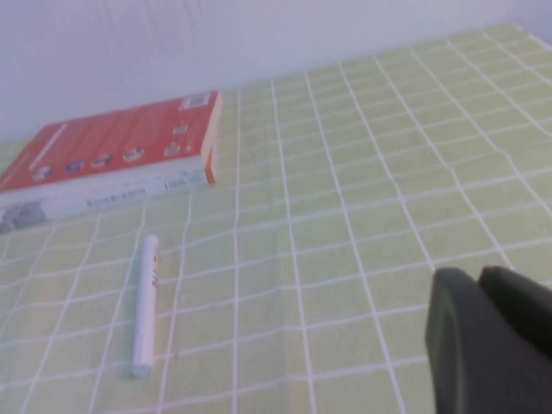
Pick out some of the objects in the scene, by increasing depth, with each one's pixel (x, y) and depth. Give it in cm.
1. white marker: [141, 365]; 35.1 cm
2. red and white box: [96, 161]; 55.9 cm

